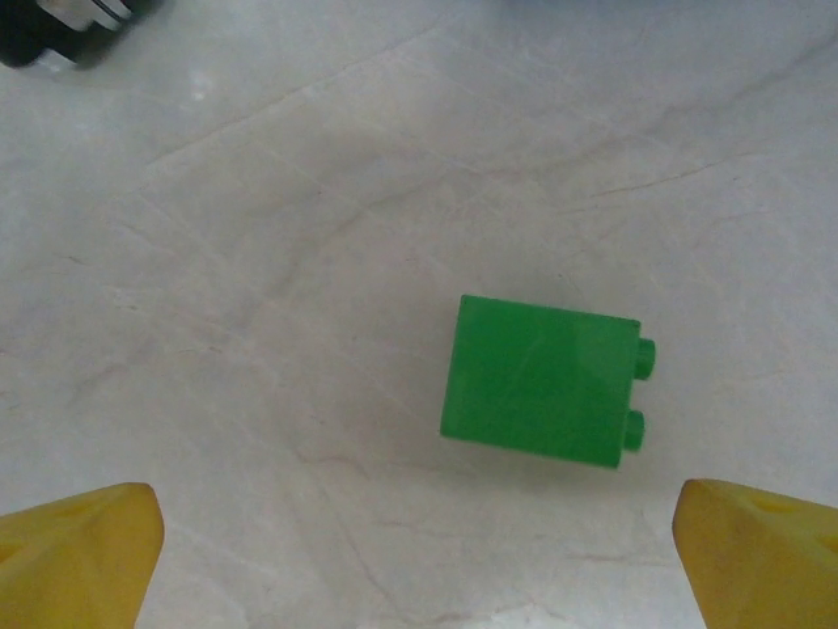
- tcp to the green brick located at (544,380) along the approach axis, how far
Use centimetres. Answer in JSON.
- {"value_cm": 2.4}
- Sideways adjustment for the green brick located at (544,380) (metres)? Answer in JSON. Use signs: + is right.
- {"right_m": 0.027}
